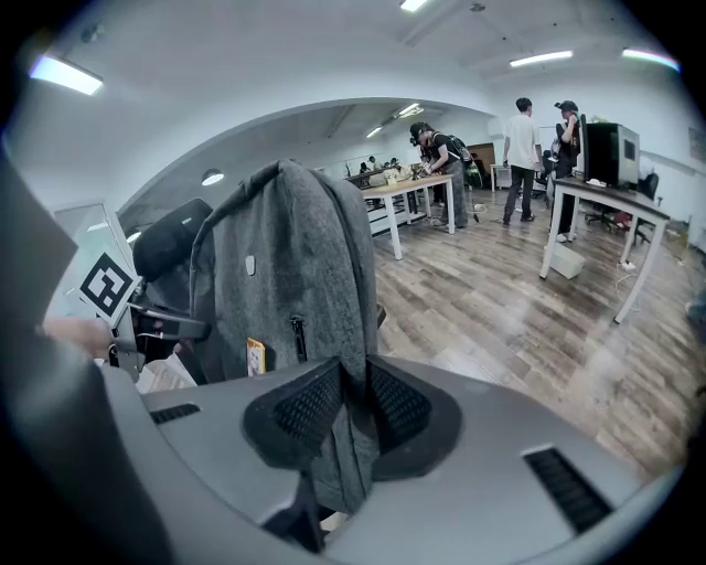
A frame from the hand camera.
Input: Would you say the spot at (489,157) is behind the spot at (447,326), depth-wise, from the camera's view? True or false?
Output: true
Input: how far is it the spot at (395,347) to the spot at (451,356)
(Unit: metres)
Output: About 0.322 m apart.
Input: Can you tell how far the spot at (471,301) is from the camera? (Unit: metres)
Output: Around 1.020 m.
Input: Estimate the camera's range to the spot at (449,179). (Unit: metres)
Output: The camera is 1.611 m from the spot at (449,179).
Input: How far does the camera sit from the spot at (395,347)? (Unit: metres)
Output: I'd say 0.932 m.
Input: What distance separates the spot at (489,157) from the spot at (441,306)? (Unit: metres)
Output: Around 5.346 m.
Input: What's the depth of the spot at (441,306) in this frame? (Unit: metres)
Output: 1.080 m from the camera.
